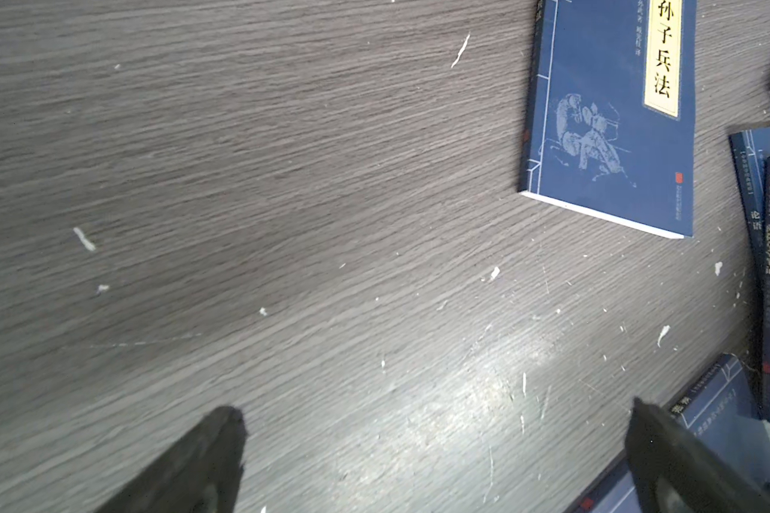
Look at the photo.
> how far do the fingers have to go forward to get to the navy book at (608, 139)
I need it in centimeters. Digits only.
18.0
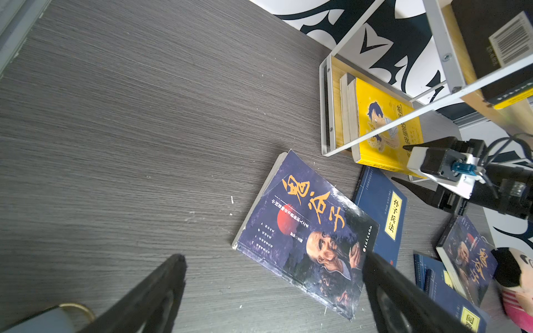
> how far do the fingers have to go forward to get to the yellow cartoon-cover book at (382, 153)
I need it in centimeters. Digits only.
23.8
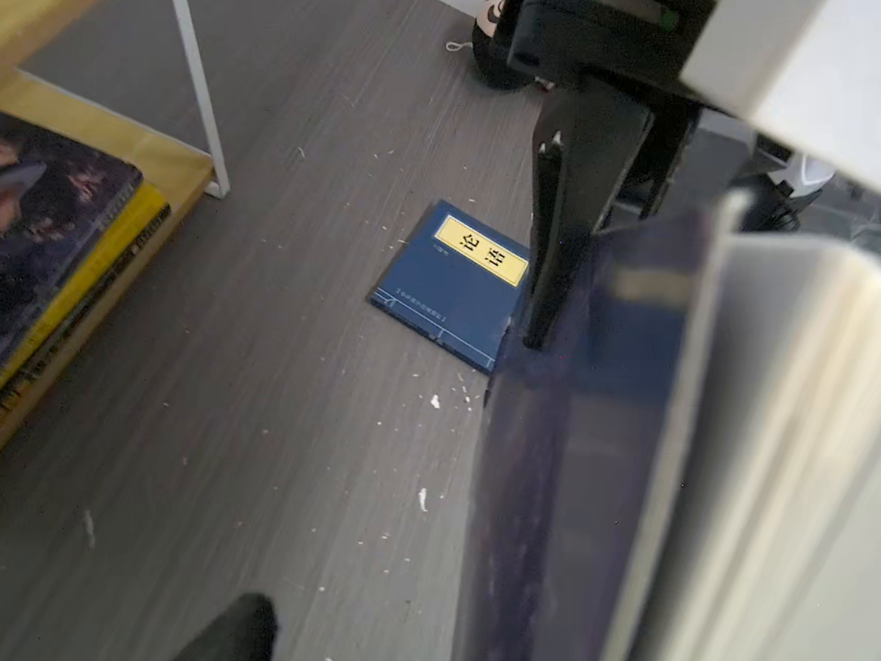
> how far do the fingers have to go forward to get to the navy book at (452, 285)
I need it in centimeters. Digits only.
37.4
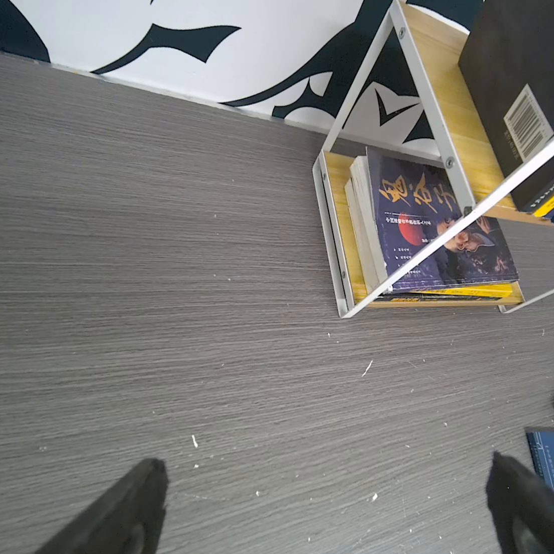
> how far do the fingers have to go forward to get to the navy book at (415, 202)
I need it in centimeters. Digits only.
32.4
